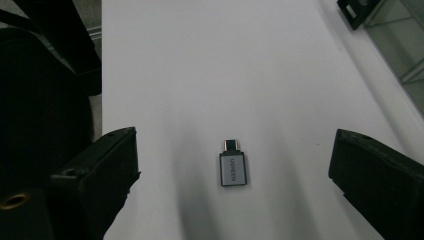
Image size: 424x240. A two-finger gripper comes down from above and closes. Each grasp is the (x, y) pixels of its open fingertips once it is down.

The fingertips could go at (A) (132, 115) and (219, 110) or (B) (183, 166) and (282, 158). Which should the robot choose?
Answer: B

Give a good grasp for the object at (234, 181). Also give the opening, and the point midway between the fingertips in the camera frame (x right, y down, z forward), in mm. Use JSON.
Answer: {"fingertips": [[201, 164], [264, 160]], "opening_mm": 37, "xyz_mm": [12, 25, 128]}

